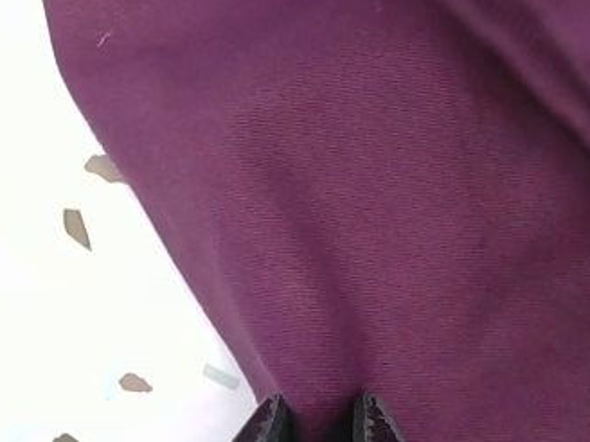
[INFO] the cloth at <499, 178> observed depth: 171 mm
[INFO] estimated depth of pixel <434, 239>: 167 mm
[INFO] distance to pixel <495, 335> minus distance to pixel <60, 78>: -31 mm
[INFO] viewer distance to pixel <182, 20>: 188 mm
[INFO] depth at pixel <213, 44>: 183 mm
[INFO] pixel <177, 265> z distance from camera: 191 mm
